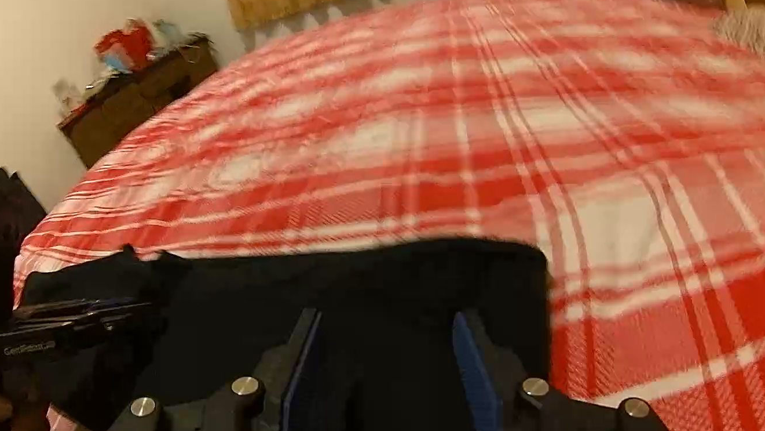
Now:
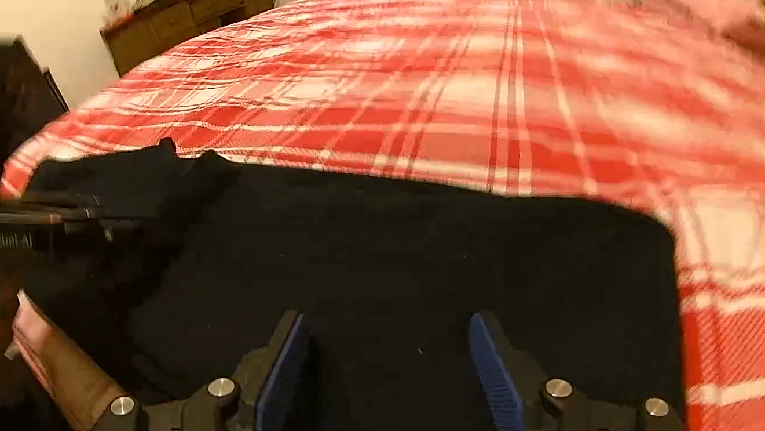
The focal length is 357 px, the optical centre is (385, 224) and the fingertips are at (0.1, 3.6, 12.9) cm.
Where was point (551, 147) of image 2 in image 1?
[440, 184]
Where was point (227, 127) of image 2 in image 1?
[174, 222]
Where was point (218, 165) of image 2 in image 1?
[172, 259]
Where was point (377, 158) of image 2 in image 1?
[287, 234]
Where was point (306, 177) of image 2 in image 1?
[236, 261]
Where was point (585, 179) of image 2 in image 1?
[467, 211]
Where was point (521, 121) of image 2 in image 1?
[416, 162]
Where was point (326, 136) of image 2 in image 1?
[249, 218]
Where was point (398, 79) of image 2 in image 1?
[311, 141]
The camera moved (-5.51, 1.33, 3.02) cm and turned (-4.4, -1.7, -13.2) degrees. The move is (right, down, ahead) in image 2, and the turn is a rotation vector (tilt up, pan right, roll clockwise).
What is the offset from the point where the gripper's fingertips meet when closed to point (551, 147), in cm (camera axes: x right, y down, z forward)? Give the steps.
Same point in image 1: (440, 184)
Lens distortion: too large to triangulate
Depth by eye ≈ 20.7 cm
Right of the camera ≈ 10.6 cm
Down from the camera ≈ -4.9 cm
Offset = (right, down, depth) - fingertips = (10.6, -4.9, 20.7) - (0.1, 3.6, 12.9) = (10.5, -8.5, 7.8) cm
Between the fingers? no
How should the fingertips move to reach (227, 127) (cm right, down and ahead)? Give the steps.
Same point in image 1: (174, 222)
Lens distortion: too large to triangulate
Depth by eye ≈ 29.8 cm
Right of the camera ≈ -14.6 cm
Down from the camera ≈ -8.9 cm
Offset = (right, down, depth) - fingertips = (-14.6, -8.9, 29.8) - (0.1, 3.6, 12.9) = (-14.7, -12.5, 16.9) cm
Between the fingers? no
